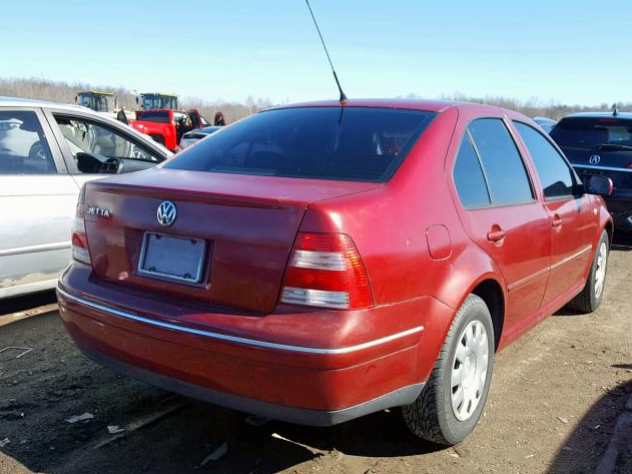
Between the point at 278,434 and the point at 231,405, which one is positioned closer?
the point at 231,405

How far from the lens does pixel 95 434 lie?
2.97 m

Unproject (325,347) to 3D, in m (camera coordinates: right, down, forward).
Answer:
(0.03, 0.39, 2.21)

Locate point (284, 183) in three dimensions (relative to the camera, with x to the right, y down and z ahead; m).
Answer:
(-0.13, -0.23, 2.63)

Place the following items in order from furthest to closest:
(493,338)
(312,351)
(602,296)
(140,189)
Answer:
(602,296) → (493,338) → (140,189) → (312,351)

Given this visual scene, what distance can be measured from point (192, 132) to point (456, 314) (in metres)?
17.1

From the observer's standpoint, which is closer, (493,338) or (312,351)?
(312,351)

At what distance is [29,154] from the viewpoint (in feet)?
15.5

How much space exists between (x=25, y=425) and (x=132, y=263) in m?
1.10

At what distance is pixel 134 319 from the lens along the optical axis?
255 centimetres

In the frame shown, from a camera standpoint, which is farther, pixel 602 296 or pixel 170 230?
pixel 602 296

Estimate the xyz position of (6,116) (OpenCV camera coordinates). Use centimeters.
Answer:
(-233, -90, 464)

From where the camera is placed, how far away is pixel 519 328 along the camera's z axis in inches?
142

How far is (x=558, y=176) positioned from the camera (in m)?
4.30

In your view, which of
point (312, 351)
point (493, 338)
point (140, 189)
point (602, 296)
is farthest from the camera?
point (602, 296)

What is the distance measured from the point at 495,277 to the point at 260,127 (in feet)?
4.91

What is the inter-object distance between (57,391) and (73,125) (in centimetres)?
257

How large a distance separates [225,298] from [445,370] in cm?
103

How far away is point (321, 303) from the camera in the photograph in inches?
89.6

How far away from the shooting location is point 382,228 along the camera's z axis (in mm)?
2420

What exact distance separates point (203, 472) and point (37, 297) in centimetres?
324

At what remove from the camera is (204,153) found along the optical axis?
130 inches

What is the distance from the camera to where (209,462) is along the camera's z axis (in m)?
2.76
